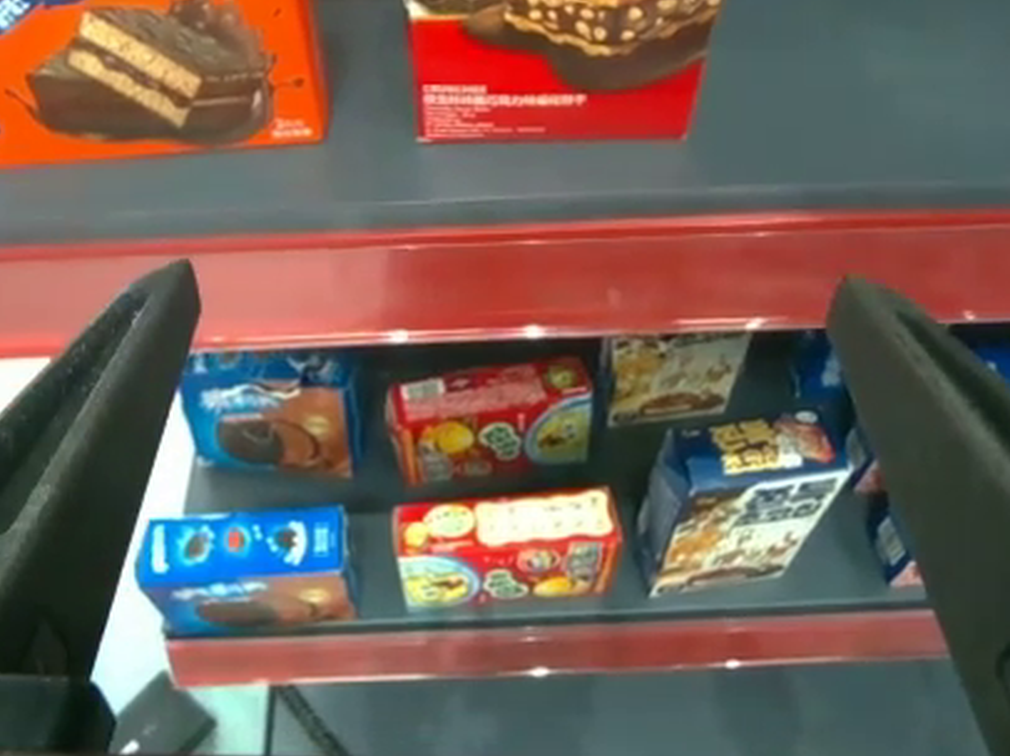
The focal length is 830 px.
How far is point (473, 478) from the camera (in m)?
0.591
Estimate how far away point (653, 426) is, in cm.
61.3
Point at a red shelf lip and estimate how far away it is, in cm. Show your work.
Pixel: (710, 272)
Opposite edges: (508, 226), (512, 338)
Apparent size = √((512 − 508)² + (338 − 226)²) = 112 px
Physical size ≈ 3.6 cm
Distance = focal length × physical size / apparent size = 830 × 3.6 / 112 = 26.7 cm
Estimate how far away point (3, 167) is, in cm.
27.4
